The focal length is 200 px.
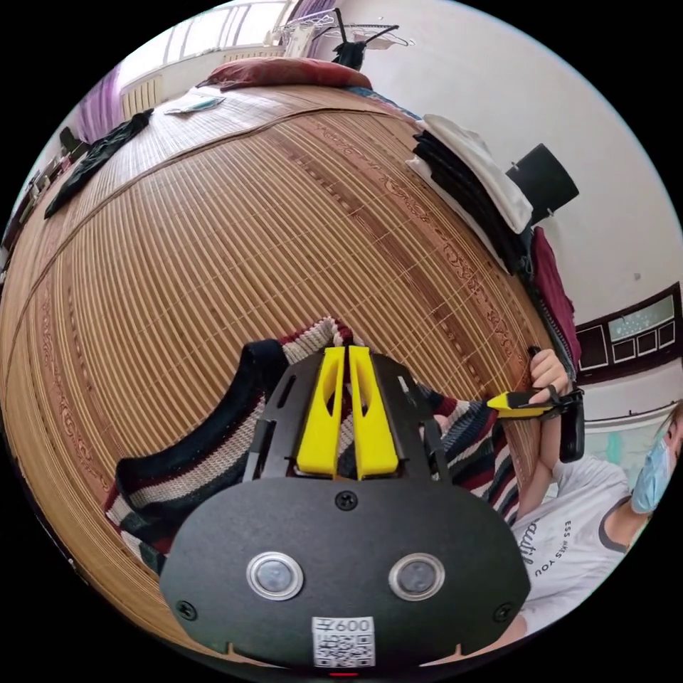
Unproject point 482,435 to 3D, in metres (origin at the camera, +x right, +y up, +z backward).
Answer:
(0.259, -0.166, -0.301)

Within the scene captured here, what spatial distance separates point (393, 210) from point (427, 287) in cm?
17.2

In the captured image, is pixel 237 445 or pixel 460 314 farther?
pixel 460 314

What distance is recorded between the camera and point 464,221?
1.324 ft

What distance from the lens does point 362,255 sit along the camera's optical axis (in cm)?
32.2

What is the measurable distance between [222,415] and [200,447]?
0.05m

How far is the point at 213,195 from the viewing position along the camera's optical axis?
25.4 cm

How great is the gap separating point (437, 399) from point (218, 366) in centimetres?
32.3

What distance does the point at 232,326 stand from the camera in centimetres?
23.9

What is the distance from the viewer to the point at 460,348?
1.147 feet

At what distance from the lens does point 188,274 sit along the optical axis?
0.23 m

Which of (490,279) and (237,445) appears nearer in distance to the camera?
(237,445)

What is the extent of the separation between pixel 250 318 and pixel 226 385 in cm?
9.2

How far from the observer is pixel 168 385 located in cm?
19.9

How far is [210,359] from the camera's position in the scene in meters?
0.22

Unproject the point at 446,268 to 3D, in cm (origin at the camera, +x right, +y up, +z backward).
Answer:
(20.4, 15.6, -35.0)

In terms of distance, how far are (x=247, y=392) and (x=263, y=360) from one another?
0.05 meters

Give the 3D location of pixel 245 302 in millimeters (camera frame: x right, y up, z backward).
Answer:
(-133, 60, -249)

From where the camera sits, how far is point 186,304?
221 mm

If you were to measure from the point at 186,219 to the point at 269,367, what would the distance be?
296 mm
